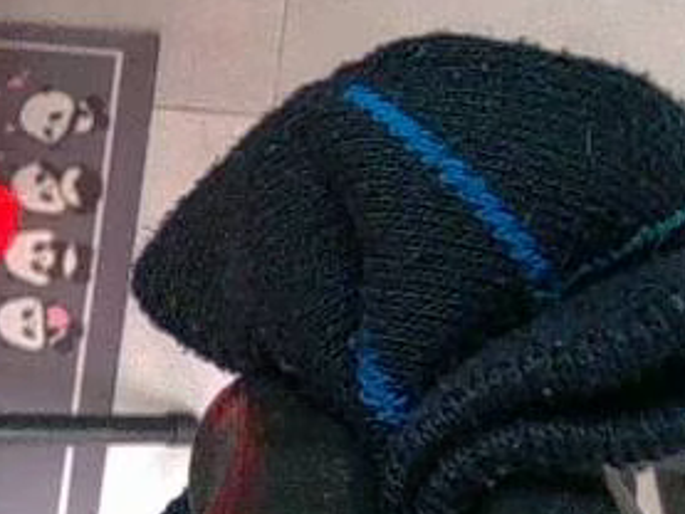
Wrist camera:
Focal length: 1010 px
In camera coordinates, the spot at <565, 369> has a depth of 0.067 metres.
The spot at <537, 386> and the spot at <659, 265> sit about 0.013 metres from each other.
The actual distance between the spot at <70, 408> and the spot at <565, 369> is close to 0.671 metres.
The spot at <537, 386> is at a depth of 0.067 metres.
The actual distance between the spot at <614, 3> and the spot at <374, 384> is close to 0.602 metres.
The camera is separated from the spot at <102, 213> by 0.699 metres.
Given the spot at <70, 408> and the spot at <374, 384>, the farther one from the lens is the spot at <70, 408>.
